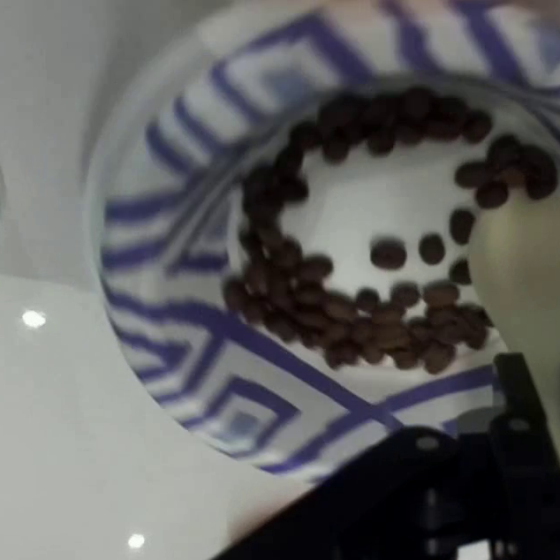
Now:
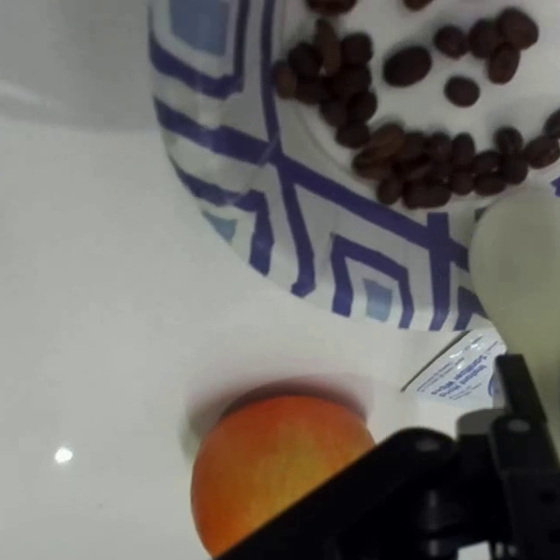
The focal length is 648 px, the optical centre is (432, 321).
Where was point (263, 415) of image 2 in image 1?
hidden
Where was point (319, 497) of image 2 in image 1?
on the gripper
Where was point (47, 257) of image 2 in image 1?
[108, 407]
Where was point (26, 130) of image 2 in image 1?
[94, 313]
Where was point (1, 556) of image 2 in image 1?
out of view
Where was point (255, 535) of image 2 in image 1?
on the gripper
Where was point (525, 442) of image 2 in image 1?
on the gripper
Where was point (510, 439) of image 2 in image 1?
on the gripper
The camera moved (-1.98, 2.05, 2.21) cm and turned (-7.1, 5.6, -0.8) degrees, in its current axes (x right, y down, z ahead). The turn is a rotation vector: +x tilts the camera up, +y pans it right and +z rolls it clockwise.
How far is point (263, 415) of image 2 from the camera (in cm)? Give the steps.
Match in image 1: hidden, so can't triangulate
Depth by eye ≈ 25.6 cm
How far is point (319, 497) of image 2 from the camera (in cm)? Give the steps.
Match in image 1: it moves with the camera, so can't triangulate
Depth by eye ≈ 10.5 cm
